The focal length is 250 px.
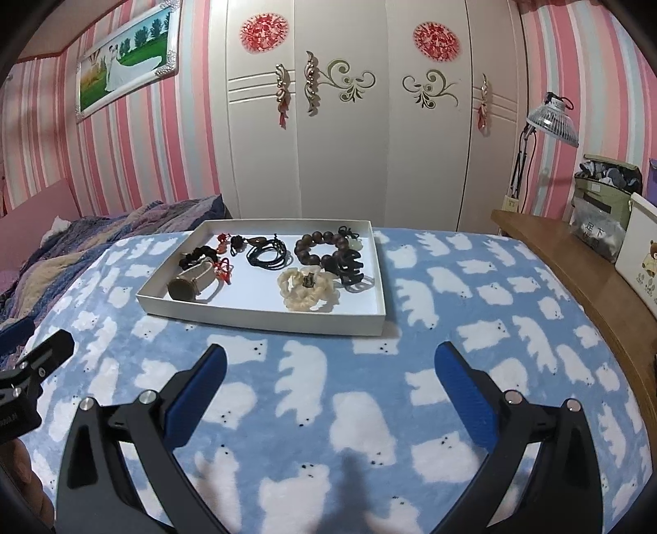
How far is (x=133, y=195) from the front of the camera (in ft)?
5.40

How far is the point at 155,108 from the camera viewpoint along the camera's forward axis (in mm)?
1275

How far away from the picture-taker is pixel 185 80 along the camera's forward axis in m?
1.20

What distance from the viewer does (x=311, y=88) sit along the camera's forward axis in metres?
0.86

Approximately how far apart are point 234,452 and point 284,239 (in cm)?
36.3

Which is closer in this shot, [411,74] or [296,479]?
[296,479]

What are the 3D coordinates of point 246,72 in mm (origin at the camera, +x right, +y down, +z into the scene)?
(-362, -858, 805)

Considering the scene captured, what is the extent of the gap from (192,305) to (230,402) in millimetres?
125

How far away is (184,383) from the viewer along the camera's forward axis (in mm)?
73

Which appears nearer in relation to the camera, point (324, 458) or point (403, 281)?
point (324, 458)

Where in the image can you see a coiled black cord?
(267, 254)

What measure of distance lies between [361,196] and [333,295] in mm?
911

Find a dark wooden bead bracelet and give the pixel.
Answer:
[324,246]

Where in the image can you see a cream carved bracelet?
(308, 289)

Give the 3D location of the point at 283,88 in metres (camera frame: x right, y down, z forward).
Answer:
(-0.196, -0.764, 0.855)

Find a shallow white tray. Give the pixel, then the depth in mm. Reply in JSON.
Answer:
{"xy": [263, 323], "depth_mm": 271}

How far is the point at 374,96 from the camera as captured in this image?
88.4cm

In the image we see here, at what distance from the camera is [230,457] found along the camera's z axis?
0.16 metres

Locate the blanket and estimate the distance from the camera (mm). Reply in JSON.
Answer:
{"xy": [472, 328], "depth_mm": 272}

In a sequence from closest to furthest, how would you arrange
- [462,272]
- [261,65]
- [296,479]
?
[296,479], [462,272], [261,65]

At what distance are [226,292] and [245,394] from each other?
0.17m

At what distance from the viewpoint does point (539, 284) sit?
0.33m

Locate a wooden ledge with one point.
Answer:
[575, 263]
